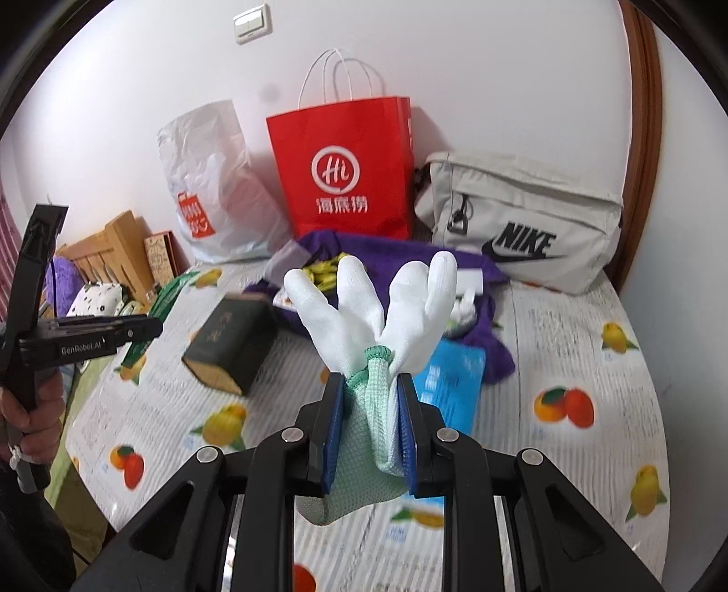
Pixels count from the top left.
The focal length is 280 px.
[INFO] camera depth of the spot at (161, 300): 21.6 cm
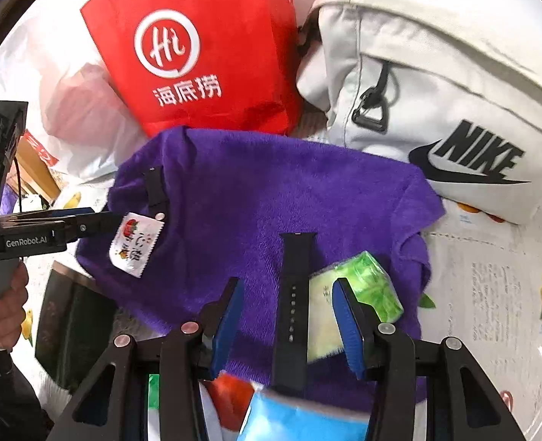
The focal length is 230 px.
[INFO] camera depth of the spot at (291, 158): 23.3 cm
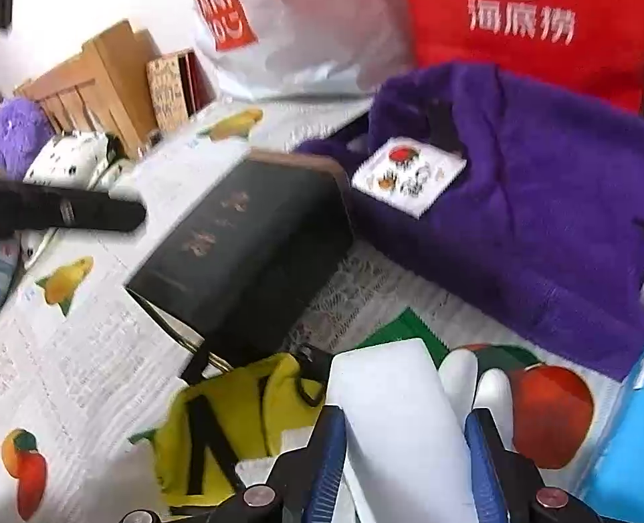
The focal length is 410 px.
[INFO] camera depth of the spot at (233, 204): 22.3 cm
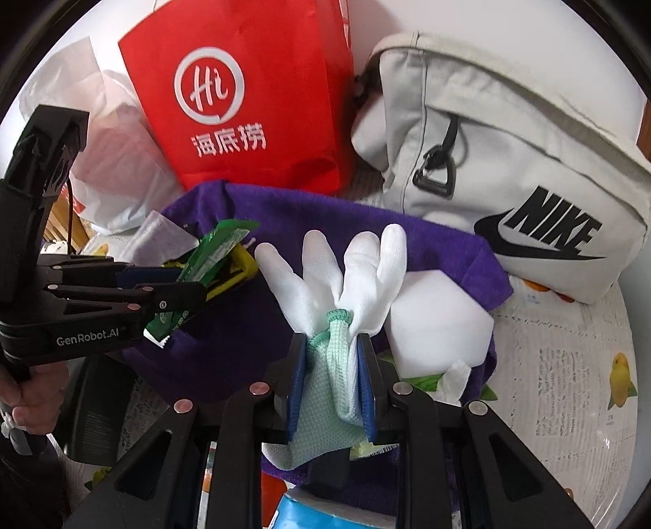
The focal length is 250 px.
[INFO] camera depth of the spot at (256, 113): 18.4 cm
